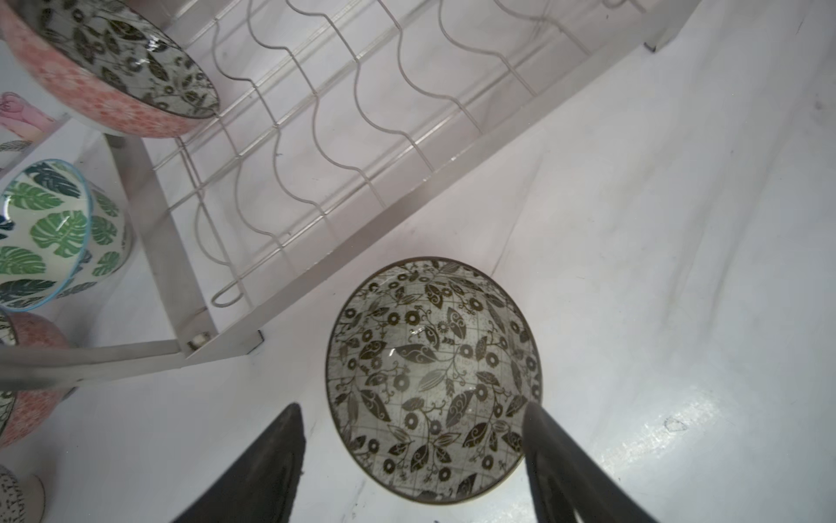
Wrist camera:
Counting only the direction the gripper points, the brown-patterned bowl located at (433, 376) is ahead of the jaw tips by 7.3 centimetres.
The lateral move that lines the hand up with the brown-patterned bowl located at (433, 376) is 1.3 centimetres to the right.
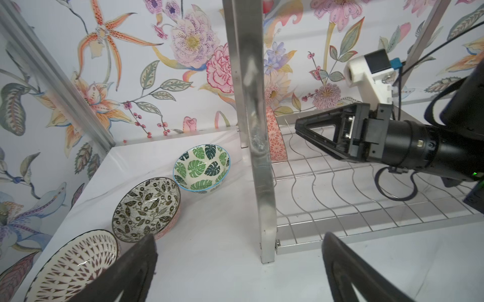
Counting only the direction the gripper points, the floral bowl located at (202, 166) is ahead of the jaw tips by 28.5 centimetres.
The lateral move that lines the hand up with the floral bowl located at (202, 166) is 9.0 centimetres to the left.
